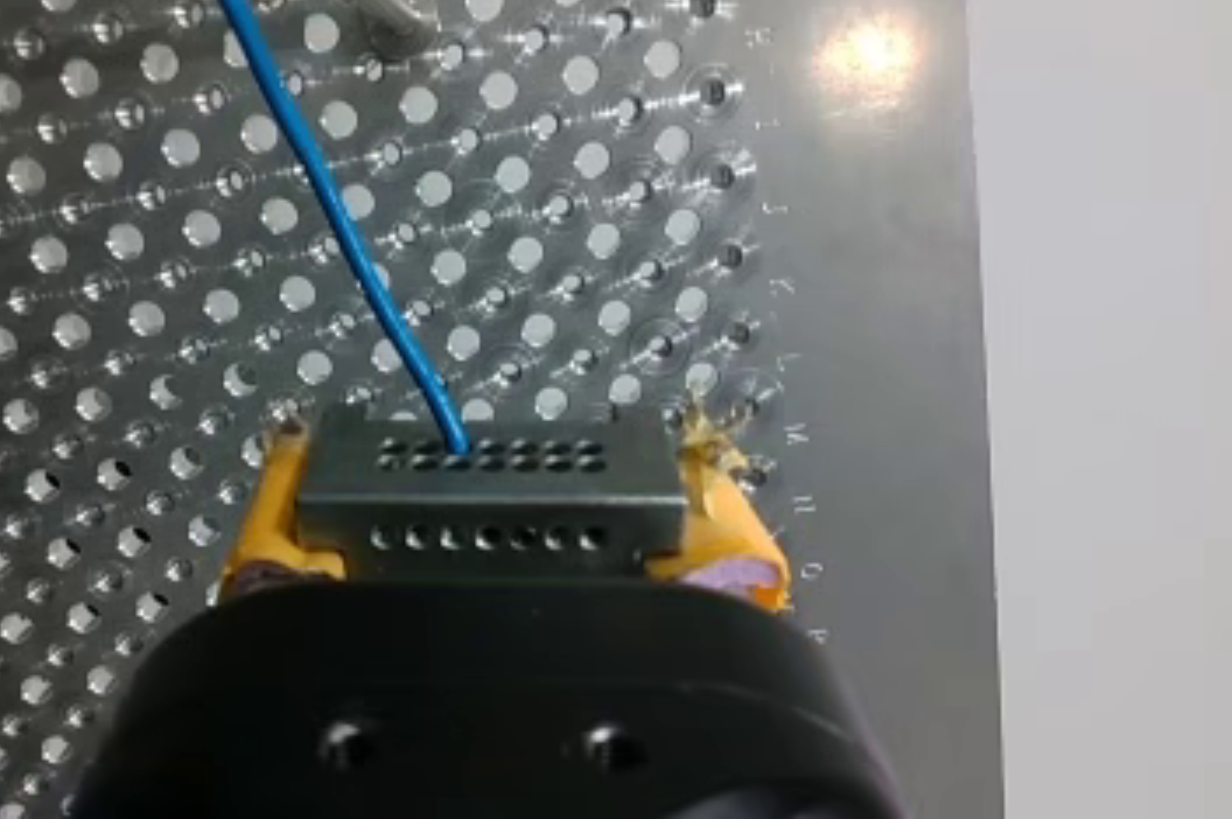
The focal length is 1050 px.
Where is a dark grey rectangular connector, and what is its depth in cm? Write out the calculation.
Position in the image: (558, 502)
Endpoints: (302, 493), (680, 493)
Size in the image = 680 - 302 = 378 px
Actual size ≈ 4.5 cm
Depth = focal length · actual size / size in the image = 1050 · 4.5 / 378 = 12.5 cm
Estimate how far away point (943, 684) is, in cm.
30.8
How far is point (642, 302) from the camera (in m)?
0.277
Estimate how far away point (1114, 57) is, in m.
0.265
